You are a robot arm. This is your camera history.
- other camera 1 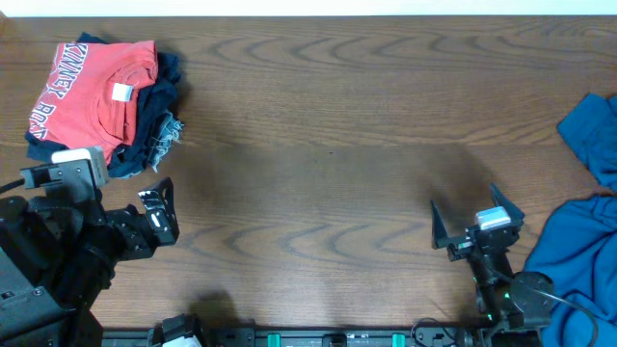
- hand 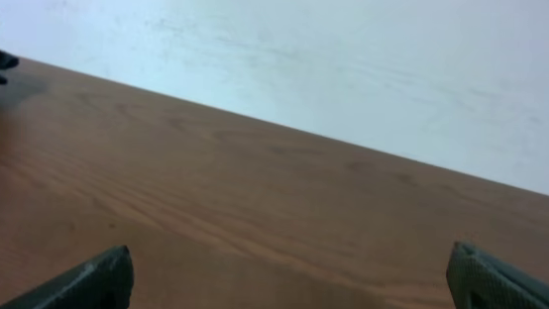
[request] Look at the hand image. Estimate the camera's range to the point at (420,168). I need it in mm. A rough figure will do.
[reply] About 578 mm.
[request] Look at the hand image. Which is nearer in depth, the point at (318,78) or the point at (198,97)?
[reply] The point at (318,78).
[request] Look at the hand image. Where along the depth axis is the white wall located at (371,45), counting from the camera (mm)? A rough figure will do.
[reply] About 536 mm.
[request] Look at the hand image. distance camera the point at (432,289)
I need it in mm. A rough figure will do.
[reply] About 342 mm.
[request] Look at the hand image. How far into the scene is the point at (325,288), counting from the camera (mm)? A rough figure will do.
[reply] About 324 mm.
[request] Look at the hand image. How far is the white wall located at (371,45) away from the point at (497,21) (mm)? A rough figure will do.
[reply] About 189 mm.
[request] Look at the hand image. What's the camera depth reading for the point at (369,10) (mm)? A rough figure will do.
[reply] About 515 mm.
